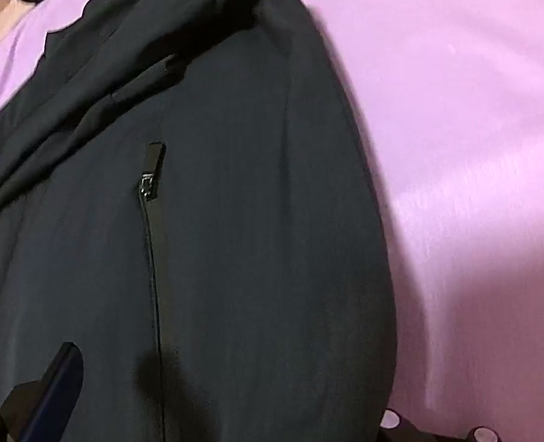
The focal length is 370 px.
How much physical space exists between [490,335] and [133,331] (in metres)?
0.13

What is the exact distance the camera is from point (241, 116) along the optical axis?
0.16m

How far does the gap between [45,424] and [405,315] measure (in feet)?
0.34

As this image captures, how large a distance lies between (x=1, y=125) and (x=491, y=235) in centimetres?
55.8

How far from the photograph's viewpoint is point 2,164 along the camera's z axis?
27.7 centimetres

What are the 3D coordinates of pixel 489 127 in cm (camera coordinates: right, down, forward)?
(7.9, -3.4, 11.3)

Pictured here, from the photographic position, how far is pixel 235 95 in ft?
0.56

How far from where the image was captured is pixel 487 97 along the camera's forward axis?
0.385 ft

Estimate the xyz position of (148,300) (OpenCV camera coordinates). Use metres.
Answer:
(-0.049, 0.032, 0.140)

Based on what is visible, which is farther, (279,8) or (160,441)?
(279,8)

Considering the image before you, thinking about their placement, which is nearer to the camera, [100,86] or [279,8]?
[279,8]

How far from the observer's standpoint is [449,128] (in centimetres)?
12.1

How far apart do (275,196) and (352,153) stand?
0.103ft

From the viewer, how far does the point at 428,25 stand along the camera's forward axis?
14.5 cm

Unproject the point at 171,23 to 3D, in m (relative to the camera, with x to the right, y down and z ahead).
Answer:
(-0.053, -0.119, 0.194)

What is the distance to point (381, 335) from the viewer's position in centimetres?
9.0

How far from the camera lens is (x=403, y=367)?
9.6cm

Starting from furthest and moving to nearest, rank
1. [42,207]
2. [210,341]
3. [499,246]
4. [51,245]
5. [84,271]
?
[42,207] > [51,245] > [84,271] > [210,341] > [499,246]

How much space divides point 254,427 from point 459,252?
0.261ft

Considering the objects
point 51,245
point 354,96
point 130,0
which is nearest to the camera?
point 354,96

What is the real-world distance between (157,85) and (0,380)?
209 millimetres

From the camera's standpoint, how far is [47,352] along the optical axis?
0.16 meters

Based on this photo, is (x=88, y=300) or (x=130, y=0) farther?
(x=130, y=0)
